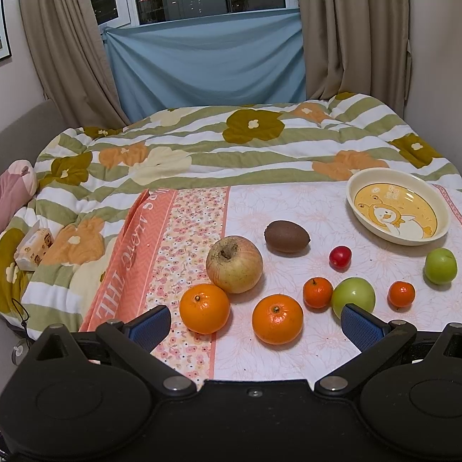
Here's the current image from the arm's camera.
1. Based on the image, is the kiwi less than 3 cm across? True or false?
false
2. What is the camera-frame offset (left/right, up/down, forward/back) of the kiwi seen at <287, 235> relative to the apple seen at <234, 264>? (Unit: centimetres)
7.0 cm right, 3.6 cm up and 6.0 cm forward
